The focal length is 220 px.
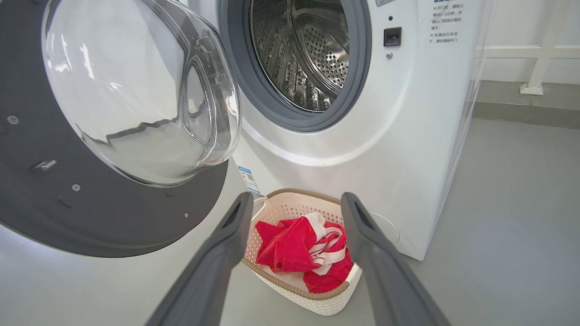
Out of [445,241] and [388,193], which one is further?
[445,241]

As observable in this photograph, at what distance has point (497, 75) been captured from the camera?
3.286ft

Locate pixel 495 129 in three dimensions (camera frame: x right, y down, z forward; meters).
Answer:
(0.842, -0.213, 0.880)

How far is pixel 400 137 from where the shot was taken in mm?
360

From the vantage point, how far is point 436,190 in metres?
0.377

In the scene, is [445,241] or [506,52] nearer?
[445,241]

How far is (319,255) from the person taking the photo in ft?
1.633

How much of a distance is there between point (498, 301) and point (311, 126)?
535mm

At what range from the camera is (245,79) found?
53.8 cm

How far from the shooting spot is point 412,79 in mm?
300

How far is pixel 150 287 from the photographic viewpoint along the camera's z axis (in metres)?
0.662

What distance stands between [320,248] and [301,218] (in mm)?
80

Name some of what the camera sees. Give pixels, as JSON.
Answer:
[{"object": "basket", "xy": [281, 276]}]

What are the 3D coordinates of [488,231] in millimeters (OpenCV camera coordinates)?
(518, 130, 562)

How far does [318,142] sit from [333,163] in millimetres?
61

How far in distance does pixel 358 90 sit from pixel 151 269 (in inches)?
31.17

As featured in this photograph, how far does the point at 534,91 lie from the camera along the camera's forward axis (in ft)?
2.854
